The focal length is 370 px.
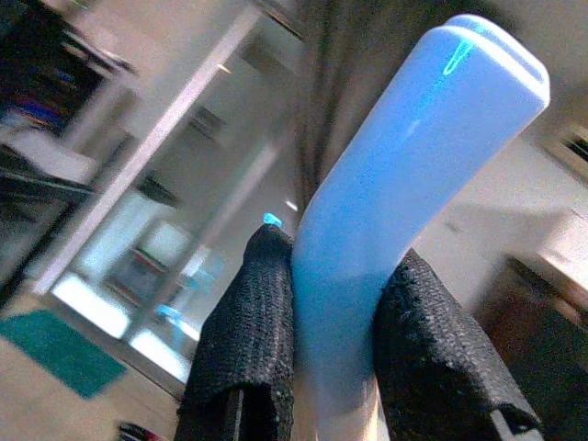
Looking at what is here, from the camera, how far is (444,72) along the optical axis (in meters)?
0.064

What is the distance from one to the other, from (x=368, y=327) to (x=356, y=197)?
0.089ft

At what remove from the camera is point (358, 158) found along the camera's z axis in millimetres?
70

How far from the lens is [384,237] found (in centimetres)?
7.0

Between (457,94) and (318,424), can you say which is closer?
(457,94)

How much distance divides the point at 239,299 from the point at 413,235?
3.5 centimetres

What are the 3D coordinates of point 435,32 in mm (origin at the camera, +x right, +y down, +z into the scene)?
(26, -34, 67)

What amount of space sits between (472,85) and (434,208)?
23 mm

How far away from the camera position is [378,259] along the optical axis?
70 millimetres

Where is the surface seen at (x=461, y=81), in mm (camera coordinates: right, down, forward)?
(29, -23, 64)

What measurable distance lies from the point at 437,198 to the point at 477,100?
0.73 inches

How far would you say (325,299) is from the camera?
7.3 centimetres

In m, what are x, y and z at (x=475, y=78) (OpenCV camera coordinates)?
(0.031, -0.024, 0.063)

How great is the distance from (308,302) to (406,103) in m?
0.042

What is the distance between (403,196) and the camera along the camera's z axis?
0.068m

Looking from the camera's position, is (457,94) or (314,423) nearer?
(457,94)

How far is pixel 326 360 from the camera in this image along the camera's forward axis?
3.10 inches

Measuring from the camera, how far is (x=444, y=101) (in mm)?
64

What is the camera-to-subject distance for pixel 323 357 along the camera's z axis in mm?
79
